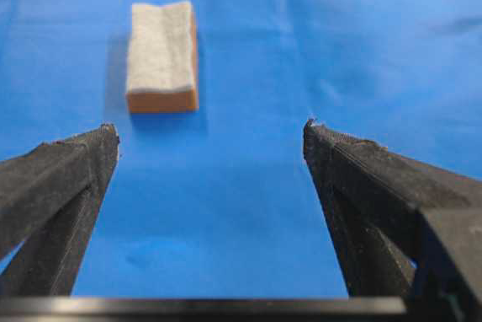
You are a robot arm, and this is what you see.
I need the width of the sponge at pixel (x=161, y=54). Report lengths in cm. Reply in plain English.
Just about 5.7 centimetres.
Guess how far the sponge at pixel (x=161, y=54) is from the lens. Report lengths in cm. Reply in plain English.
Roughly 44.3 centimetres.
